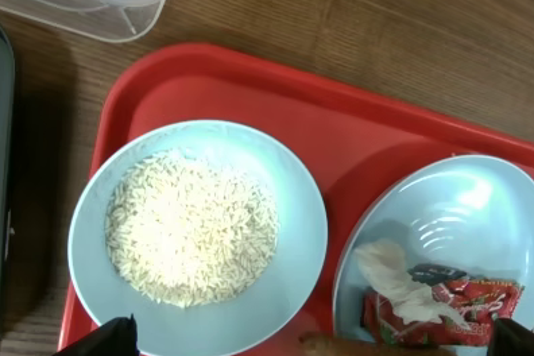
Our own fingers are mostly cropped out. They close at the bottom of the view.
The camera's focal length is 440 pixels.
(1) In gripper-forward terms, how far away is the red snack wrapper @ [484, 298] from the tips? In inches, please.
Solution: about 7.2 inches
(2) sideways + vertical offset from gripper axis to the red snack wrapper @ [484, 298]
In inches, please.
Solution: right 4.9 inches, down 5.7 inches
